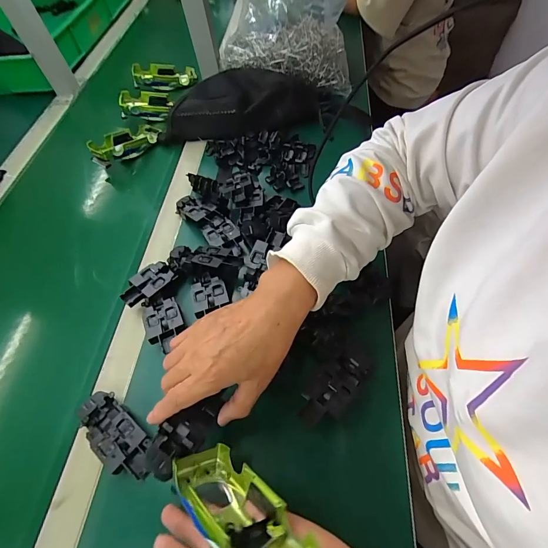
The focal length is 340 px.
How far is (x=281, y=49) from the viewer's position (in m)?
0.639

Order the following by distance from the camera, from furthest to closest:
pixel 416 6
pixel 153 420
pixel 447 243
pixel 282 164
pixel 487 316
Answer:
pixel 416 6 > pixel 282 164 > pixel 153 420 > pixel 447 243 > pixel 487 316

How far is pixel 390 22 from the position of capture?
2.650 ft

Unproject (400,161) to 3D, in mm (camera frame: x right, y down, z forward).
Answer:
(117, -105, 312)

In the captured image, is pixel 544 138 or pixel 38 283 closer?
pixel 544 138

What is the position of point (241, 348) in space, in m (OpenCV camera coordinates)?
(-0.027, 0.062, 0.278)

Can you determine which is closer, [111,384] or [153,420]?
[153,420]

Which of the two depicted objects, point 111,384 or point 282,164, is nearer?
point 111,384

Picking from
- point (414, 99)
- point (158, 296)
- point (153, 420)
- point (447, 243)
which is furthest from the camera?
point (414, 99)

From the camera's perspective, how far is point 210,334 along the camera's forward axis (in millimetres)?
289

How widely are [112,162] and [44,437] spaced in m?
0.434

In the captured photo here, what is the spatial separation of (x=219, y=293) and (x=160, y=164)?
367mm

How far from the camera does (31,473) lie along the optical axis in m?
0.373

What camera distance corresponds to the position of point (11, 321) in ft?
2.040

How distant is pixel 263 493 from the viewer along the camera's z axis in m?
0.262

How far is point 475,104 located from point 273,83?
43.5 centimetres

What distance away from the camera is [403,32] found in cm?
87.1

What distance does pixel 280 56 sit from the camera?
63.3cm

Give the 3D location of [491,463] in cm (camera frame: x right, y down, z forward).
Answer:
(13.7, 11.9, 21.1)

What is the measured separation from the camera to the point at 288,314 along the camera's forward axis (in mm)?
289

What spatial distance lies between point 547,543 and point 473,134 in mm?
262

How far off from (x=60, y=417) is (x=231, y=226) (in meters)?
0.317

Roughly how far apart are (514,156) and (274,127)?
0.465m
